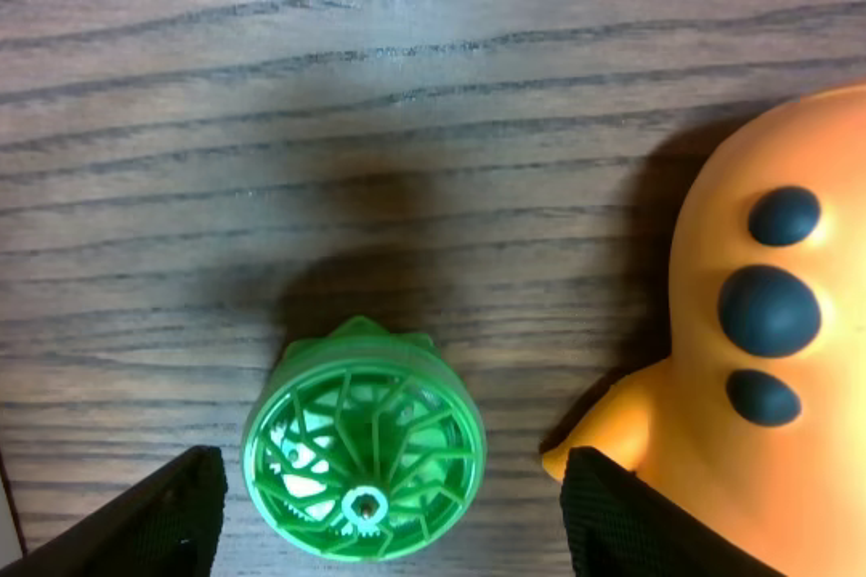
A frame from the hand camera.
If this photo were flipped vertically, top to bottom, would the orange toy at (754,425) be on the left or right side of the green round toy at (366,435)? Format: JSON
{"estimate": "right"}
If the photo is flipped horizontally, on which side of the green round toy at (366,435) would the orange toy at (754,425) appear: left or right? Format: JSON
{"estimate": "left"}
